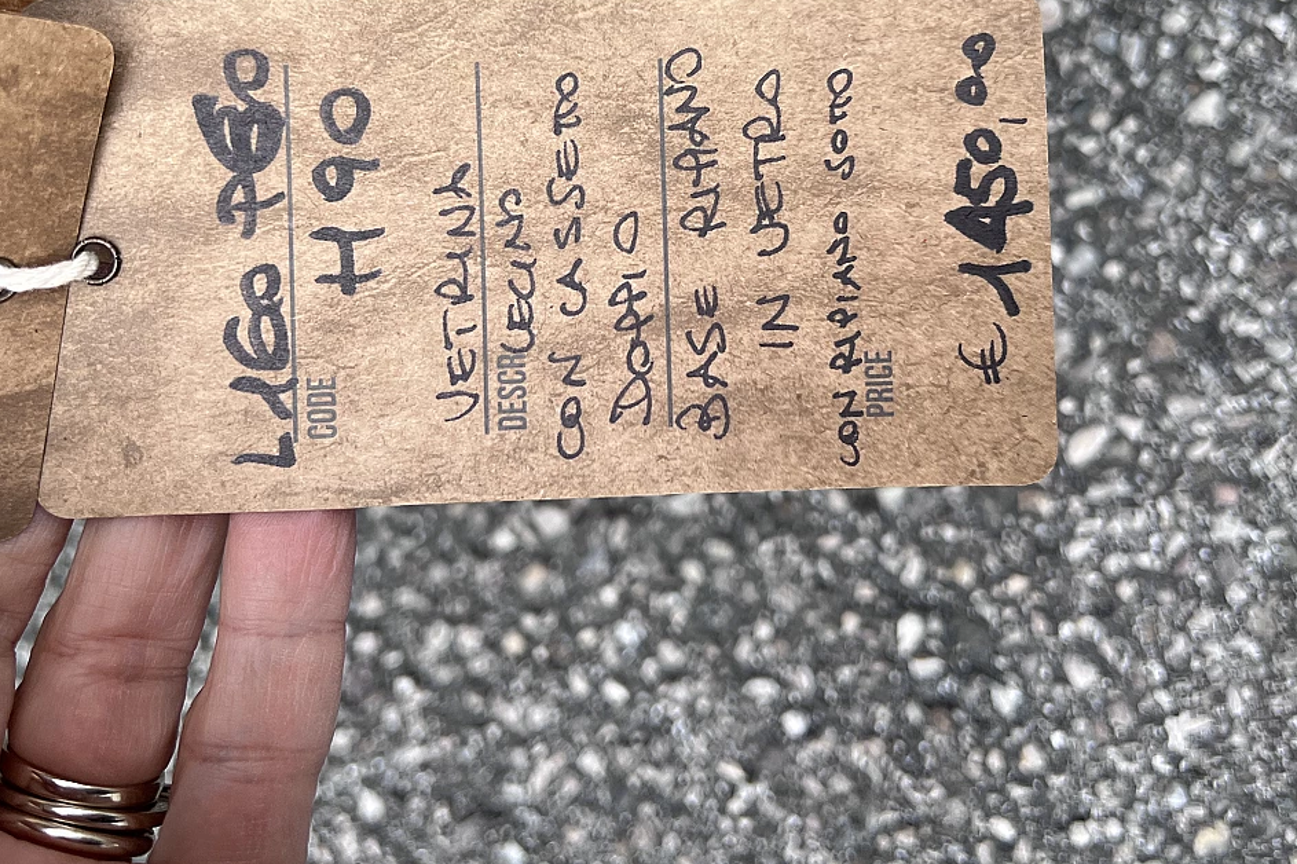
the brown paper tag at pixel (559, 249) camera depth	8.3 in
